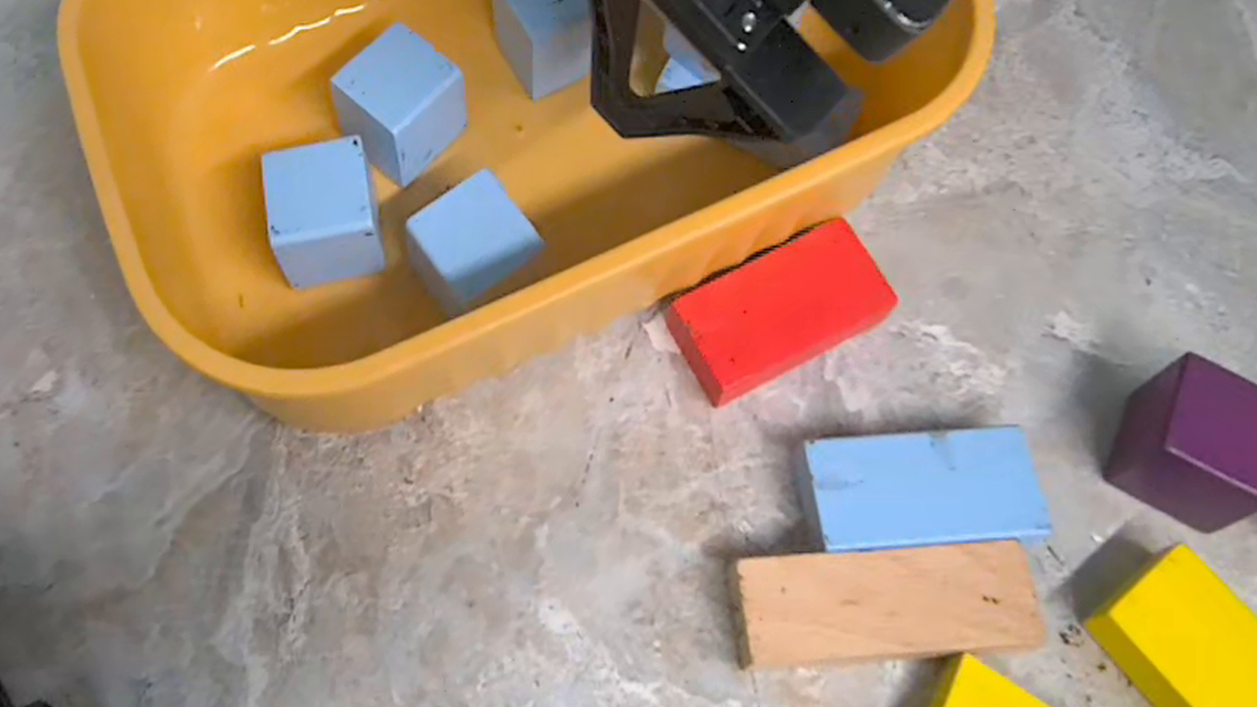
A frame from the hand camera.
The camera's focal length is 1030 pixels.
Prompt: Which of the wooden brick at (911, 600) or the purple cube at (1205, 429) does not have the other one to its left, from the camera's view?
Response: the wooden brick

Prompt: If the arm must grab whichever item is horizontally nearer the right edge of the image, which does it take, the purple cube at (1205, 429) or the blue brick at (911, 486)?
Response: the purple cube

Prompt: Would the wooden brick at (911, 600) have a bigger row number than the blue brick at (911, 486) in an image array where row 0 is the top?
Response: yes

